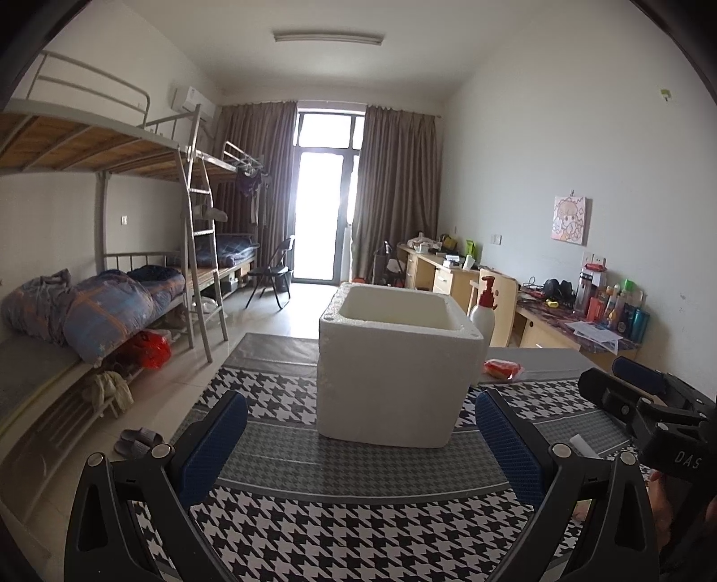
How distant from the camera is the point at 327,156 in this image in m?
3.50

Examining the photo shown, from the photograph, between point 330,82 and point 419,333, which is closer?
point 419,333

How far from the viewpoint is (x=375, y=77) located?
271.9 cm

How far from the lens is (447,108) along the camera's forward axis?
3.05m

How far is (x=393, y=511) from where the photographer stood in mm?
229

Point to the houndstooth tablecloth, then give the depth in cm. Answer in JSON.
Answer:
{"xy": [359, 528], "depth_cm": 20.6}

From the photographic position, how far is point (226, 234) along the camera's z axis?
11.430 feet

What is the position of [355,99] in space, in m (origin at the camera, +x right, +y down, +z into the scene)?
(-0.069, -3.059, 3.089)

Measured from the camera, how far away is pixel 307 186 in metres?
3.61

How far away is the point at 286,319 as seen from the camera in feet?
8.86

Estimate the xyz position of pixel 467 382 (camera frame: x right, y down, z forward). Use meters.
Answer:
(0.119, 0.077, 0.284)

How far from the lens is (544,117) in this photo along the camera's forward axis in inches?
51.93

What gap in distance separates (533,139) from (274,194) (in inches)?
125.24

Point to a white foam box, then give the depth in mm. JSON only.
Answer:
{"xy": [395, 381], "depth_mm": 288}

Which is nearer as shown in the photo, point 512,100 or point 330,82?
point 512,100

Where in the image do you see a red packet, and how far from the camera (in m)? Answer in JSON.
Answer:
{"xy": [503, 370], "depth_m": 0.495}

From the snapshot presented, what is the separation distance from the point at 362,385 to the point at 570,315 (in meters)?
1.25

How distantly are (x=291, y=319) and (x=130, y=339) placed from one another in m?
1.61

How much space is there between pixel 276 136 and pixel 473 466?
413.8cm
